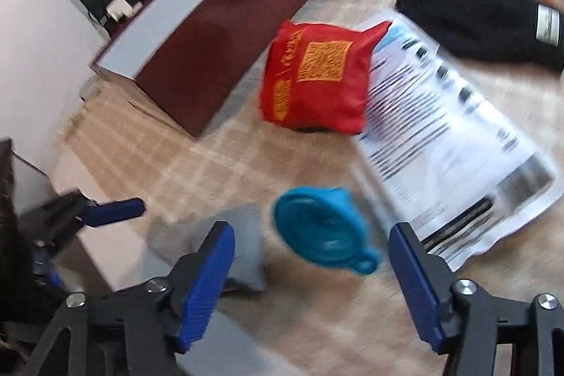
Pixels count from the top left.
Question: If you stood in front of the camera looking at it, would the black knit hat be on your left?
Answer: yes

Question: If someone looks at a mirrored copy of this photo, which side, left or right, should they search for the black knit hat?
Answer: left

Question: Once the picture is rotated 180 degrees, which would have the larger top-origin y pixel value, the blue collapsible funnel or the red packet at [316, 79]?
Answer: the red packet

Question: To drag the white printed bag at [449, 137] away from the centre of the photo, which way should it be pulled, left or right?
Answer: right

